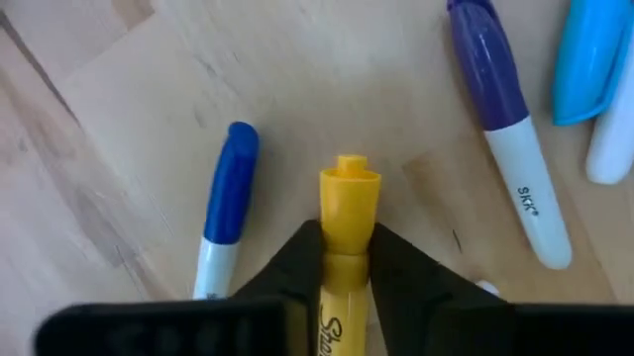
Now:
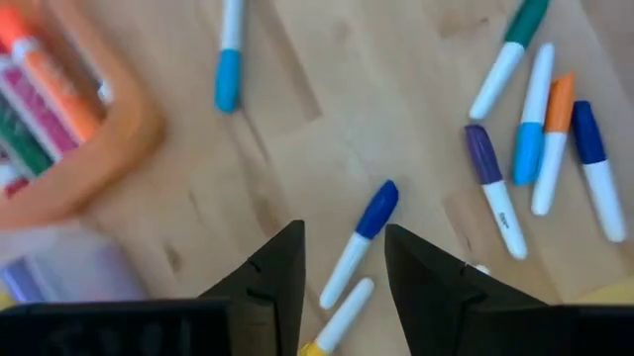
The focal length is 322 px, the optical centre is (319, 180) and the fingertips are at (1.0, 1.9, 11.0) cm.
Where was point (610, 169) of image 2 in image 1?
out of view
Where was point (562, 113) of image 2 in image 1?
out of view
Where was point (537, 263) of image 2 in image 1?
[592, 272]
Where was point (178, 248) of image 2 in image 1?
out of view
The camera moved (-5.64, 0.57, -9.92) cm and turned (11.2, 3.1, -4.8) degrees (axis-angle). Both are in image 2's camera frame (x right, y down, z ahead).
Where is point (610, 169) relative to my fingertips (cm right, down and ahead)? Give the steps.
In image 1: out of view, so can't triangulate
Depth ≈ 20.1 cm
Right of the camera ≈ 18.4 cm
Down from the camera ≈ -0.7 cm
Offset = (right, down, depth) - fingertips = (18.4, -0.7, 20.1) - (1.0, 1.9, 11.0) = (17.4, -2.6, 9.1) cm
Would the fingertips close on that exact spot? no
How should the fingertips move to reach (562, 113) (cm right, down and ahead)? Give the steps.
In image 1: out of view, so can't triangulate
Depth ≈ 19.2 cm
Right of the camera ≈ 14.7 cm
Down from the camera ≈ -4.1 cm
Offset = (right, down, depth) - fingertips = (14.7, -4.1, 19.2) - (1.0, 1.9, 11.0) = (13.7, -6.0, 8.2) cm
Would the fingertips close on that exact spot? no
